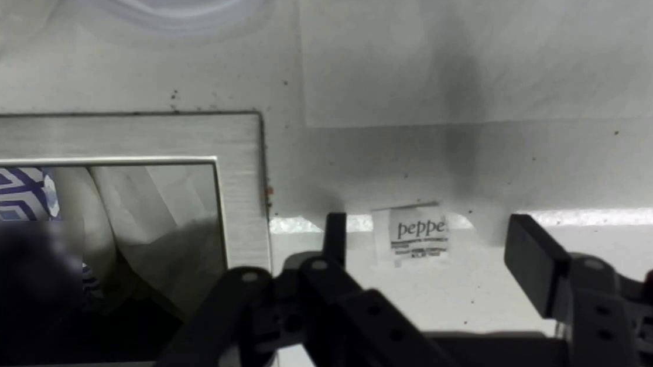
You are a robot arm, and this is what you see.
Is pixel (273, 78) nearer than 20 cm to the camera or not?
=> Yes.
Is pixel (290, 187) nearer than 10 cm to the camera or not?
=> No.
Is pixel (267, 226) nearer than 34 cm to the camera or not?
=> Yes.
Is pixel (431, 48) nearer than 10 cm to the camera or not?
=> No.
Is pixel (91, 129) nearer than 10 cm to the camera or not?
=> No.
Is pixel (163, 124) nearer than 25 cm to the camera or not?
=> Yes.
